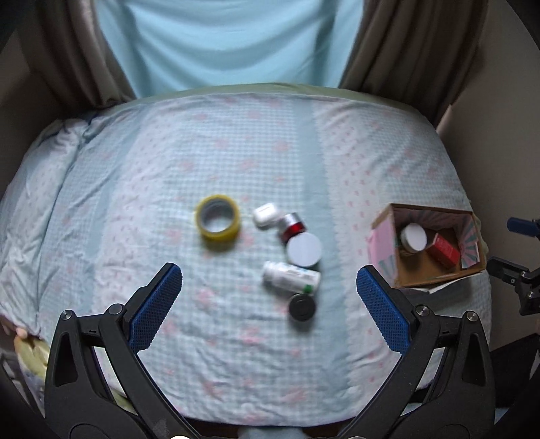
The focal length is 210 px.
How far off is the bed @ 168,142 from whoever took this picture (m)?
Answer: around 0.604 metres
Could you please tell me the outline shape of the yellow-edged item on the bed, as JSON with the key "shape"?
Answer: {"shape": "round"}
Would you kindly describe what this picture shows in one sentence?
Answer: A two-fingered gripper is held above a bed with a patterned cover, where several small items and an open box are laid out in front of curtains.
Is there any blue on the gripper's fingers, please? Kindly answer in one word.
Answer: Yes
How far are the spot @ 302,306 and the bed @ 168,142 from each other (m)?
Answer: around 0.617 metres
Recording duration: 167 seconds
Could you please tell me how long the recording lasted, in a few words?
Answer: 167 seconds
